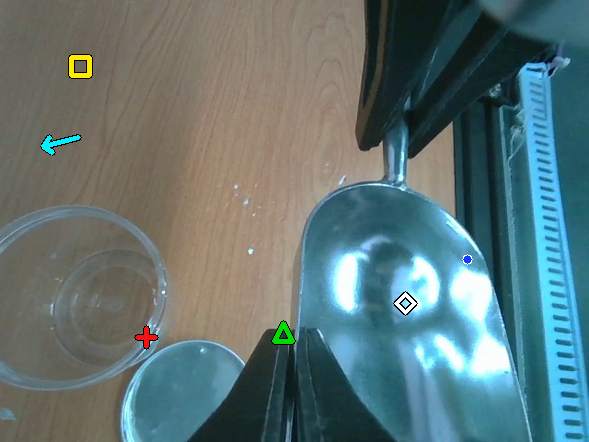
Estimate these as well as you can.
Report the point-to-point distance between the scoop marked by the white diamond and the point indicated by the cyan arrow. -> 28.5 cm
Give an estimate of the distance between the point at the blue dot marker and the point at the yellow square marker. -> 32.7 cm
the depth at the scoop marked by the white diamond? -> 12.9 cm
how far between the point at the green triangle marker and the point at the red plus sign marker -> 18.0 cm
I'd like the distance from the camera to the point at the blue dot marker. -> 12.3 cm
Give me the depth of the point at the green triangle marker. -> 8.9 cm
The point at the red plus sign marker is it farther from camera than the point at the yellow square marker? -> no
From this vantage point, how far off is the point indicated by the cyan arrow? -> 27.3 cm
